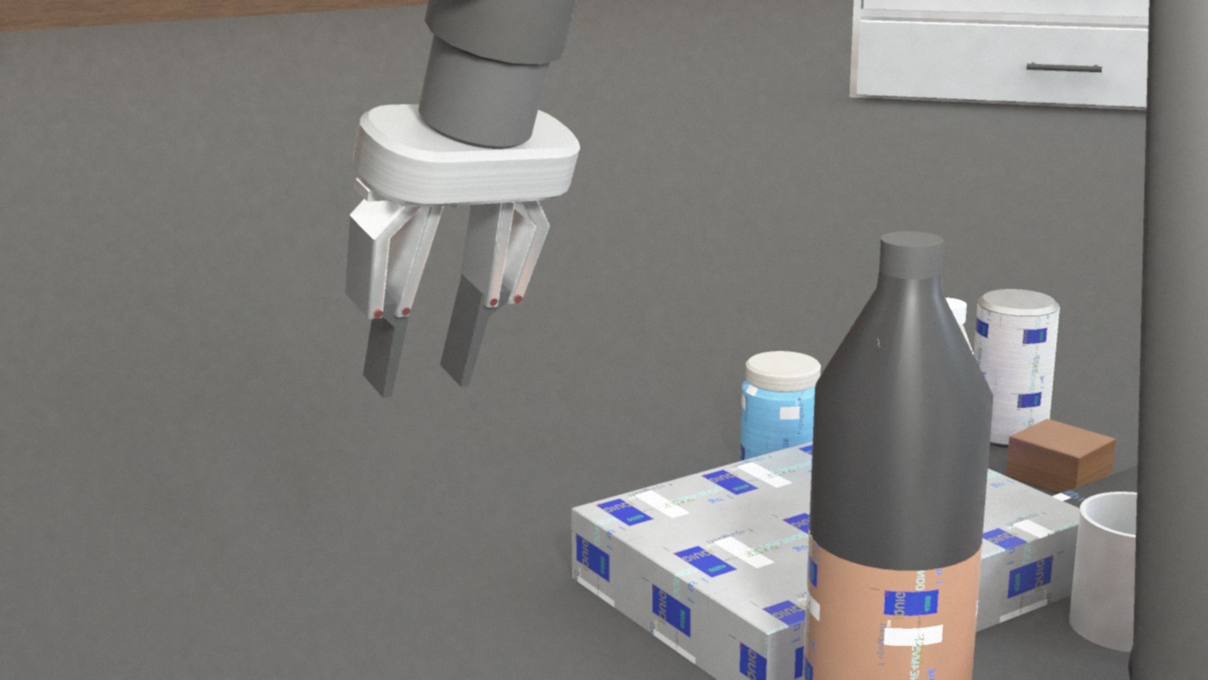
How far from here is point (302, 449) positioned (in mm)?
1337

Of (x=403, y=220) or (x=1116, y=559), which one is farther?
(x=1116, y=559)

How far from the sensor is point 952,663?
80.2 centimetres

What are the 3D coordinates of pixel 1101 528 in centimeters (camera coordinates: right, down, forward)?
(31.3, 11.8, 99.8)

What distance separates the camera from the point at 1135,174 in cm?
232.5

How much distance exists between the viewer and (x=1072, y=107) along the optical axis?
285.2cm

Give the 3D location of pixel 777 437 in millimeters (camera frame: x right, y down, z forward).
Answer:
(132, 75, 1208)

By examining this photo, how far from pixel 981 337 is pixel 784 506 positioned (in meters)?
0.319

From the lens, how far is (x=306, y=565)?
1130 millimetres

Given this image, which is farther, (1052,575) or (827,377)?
(1052,575)

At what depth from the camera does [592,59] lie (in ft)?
11.268

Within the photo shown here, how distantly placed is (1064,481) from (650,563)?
0.395 meters

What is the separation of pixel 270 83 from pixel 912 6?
1253mm

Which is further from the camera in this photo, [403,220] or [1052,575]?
[1052,575]

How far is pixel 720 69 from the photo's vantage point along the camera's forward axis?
3289 millimetres

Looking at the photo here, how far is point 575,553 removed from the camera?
1098 mm

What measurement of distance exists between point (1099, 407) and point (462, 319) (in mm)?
806
